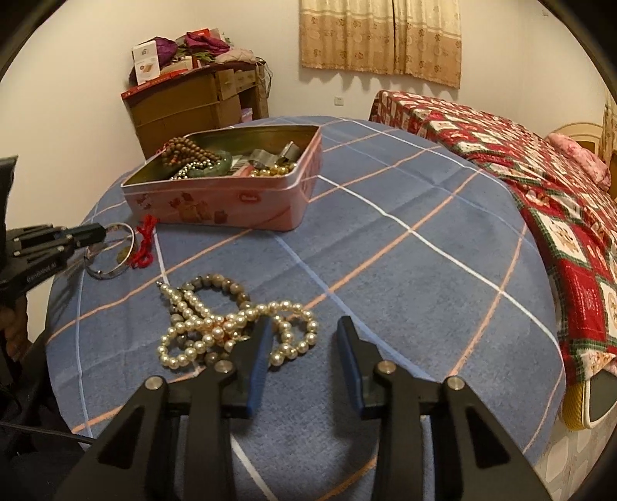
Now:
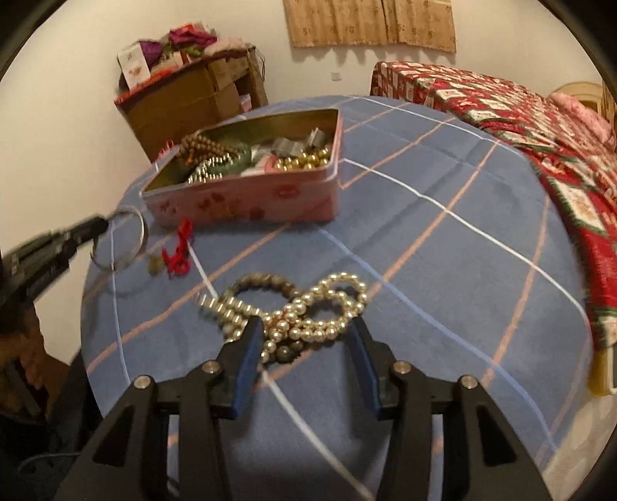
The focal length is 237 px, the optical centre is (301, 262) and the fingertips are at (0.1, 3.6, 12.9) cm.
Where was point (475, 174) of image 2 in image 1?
[449, 198]
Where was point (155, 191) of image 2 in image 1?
[134, 186]
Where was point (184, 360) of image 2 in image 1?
[129, 346]
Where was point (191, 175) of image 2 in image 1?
[173, 176]
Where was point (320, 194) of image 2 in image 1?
[280, 203]
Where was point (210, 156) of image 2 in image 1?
[192, 159]
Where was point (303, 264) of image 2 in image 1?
[253, 269]
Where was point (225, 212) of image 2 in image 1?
[193, 212]
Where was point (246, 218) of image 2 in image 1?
[211, 220]
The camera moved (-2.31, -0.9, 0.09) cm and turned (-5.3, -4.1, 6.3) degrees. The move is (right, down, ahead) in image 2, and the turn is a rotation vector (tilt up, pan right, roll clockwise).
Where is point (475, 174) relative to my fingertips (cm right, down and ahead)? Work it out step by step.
Match in image 1: (449, 198)
Lens distortion: too large to triangulate
Depth by eye ~ 18.5 cm
Right of the camera ~ 18.3 cm
Down from the camera ~ -9.3 cm
From the fingertips = (right, down, depth) - fingertips = (18.3, -9.3, 18.5) - (0.1, 3.6, 12.9) = (18.2, -12.9, 5.6) cm
Between the fingers? no
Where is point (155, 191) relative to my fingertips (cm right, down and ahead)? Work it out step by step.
Match in image 1: (134, 186)
Lens distortion: too large to triangulate
Depth by eye ~ 18.7 cm
Right of the camera ~ -13.9 cm
Down from the camera ~ -6.8 cm
From the fingertips = (right, down, depth) - fingertips = (-13.9, -6.8, 18.7) - (0.1, 3.6, 12.9) = (-14.0, -10.4, 5.8) cm
Between the fingers? no
